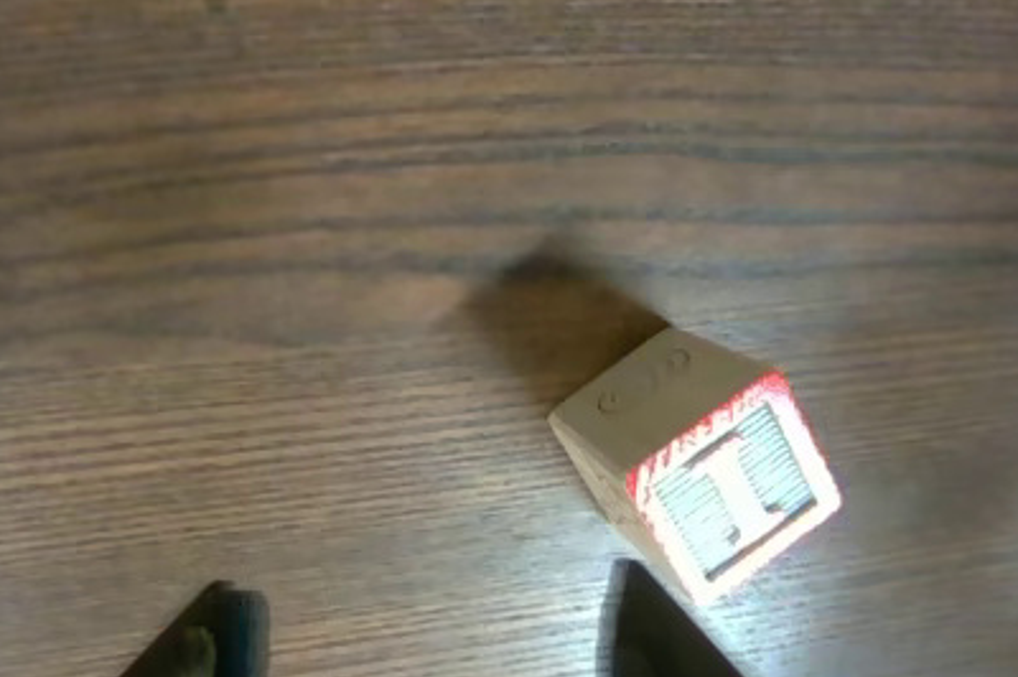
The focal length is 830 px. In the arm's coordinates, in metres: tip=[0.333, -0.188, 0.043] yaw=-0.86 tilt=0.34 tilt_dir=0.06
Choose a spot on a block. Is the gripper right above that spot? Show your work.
Block: at (683, 431)
Where the gripper would land: (334, 465)
Gap right in the picture ≈ 0.051 m
Gap up in the picture ≈ 0.013 m
Picture right, in the arm's axes = (cos(yaw), sin(yaw)) = (cos(-0.86), sin(-0.86)) = (0.652, -0.758)
Picture up, in the arm's axes = (-sin(yaw), cos(yaw)) = (0.758, 0.652)
Move = gap right × picture right + gap up × picture up = 0.051 × (0.652, -0.758) + 0.013 × (0.758, 0.652) = (0.043, -0.030) m
Goal = tip + move = (0.333, -0.188) + (0.043, -0.030) = (0.376, -0.218) m
Distance to move = √(0.043² + (-0.030)²) = 0.052 m
Lined up (within 0.02 m)? 0.052 ≥ 0.02, so no
